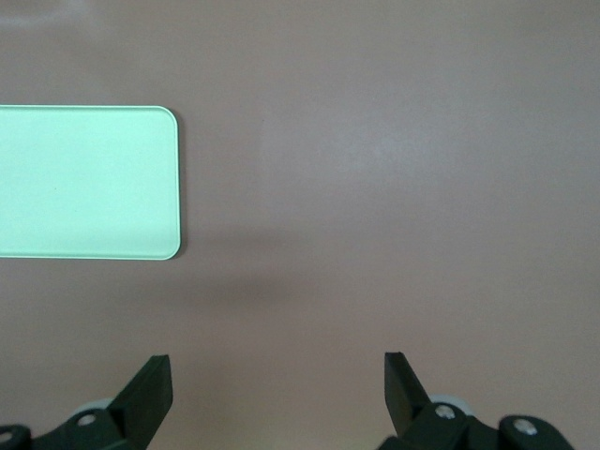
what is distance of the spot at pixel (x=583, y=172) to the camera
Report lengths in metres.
0.610 metres.
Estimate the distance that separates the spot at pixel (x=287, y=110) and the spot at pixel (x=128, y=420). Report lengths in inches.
22.2 inches.
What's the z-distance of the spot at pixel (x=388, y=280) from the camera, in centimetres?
64.3 centimetres.
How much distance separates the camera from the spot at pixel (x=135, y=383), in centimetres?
12.4 centimetres.
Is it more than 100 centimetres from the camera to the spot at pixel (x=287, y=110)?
No.
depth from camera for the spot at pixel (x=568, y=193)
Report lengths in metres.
0.615 metres.
